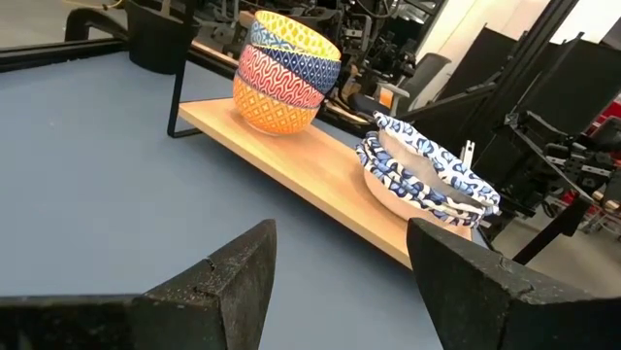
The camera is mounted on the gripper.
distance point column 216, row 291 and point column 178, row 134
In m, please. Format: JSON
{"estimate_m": 0.382}
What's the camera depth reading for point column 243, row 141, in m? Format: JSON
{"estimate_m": 0.372}
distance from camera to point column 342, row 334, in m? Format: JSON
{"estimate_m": 0.262}
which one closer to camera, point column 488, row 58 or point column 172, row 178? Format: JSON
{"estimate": "point column 172, row 178"}
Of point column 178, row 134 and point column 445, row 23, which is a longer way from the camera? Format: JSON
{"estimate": "point column 445, row 23"}
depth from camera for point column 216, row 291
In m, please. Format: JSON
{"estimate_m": 0.059}
